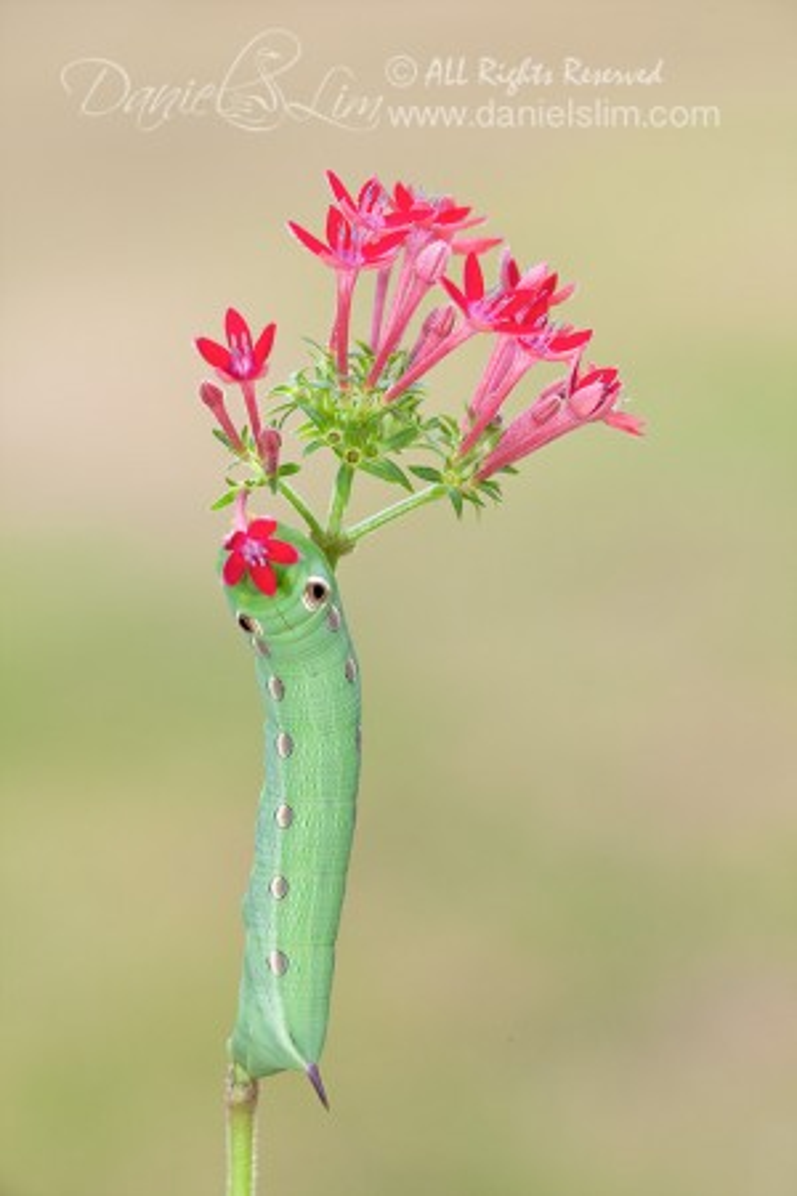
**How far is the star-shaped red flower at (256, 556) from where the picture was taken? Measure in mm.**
354

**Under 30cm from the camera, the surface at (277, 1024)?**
No.

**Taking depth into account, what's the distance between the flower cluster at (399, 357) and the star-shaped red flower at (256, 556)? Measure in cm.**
3.4

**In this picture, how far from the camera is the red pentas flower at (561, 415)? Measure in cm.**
36.1

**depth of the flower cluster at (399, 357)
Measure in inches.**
14.3

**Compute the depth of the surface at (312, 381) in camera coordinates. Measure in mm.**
357

